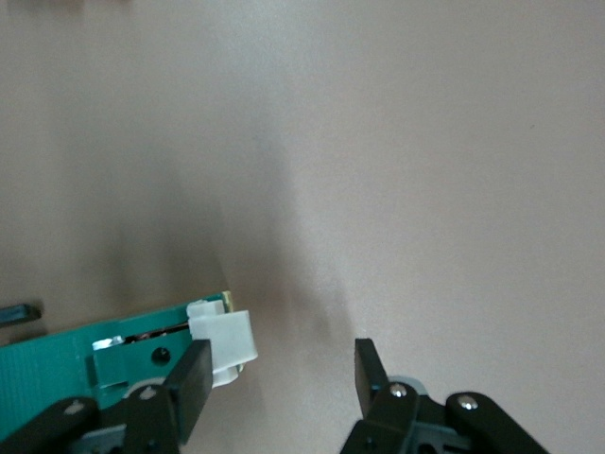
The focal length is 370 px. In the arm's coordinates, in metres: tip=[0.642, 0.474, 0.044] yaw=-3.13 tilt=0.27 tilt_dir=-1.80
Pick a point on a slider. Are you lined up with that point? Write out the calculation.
Slider: pixel (227, 337)
Going straight down, the gripper lands at: (280, 343)
Gap right in the picture ≈ -0.024 m
Gap up in the picture ≈ 0.011 m
Picture right, in the arm's axes = (cos(yaw), sin(yaw)) = (cos(-3.13), sin(-3.13)) = (-1.000, -0.012)
Picture up, in the arm's axes = (-sin(yaw), cos(yaw)) = (0.012, -1.000)
Move = gap right * picture right + gap up * picture up = -0.024 * (-1.000, -0.012) + 0.011 * (0.012, -1.000) = (0.024, -0.011) m
Target = tip + move = (0.642, 0.474) + (0.024, -0.011) = (0.666, 0.463) m
Distance to move = sqrt(0.024^2 + (-0.011)^2) = 0.026 m
Lined up (within 0.02 m)? 0.026 >= 0.02, so no
